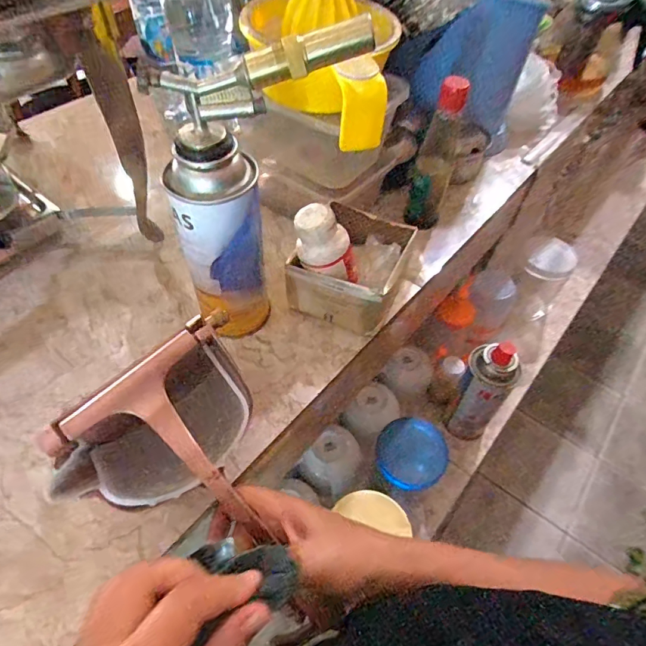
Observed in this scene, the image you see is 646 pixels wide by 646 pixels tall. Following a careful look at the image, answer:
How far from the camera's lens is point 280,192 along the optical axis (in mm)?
488

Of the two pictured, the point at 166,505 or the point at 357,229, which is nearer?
the point at 166,505

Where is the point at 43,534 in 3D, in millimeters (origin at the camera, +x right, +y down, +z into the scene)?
(-195, 148, 314)

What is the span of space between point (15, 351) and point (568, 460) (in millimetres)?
1589

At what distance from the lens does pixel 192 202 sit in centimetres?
31.2

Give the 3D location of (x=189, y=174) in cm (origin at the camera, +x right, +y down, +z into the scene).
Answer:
(-9.2, -10.2, 30.8)

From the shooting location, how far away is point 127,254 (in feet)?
1.590

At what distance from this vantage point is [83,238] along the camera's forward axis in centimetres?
49.4

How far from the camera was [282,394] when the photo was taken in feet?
1.282

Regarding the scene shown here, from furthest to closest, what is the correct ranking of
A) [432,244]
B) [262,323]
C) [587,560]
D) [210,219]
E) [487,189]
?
[587,560] → [487,189] → [432,244] → [262,323] → [210,219]

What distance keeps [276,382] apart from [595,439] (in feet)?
5.036

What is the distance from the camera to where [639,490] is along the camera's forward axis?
4.756ft

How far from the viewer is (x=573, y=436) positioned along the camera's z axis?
1532 millimetres

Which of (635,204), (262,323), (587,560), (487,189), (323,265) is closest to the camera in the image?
(323,265)

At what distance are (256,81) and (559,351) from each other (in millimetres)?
1798

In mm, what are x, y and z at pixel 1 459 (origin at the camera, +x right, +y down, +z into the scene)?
(-248, 105, 347)

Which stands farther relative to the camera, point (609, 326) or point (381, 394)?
point (609, 326)

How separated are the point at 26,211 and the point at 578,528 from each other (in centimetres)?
158.6

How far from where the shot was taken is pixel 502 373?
565mm

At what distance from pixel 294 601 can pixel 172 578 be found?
93 millimetres

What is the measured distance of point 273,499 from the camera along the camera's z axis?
331mm

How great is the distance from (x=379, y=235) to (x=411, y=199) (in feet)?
0.340
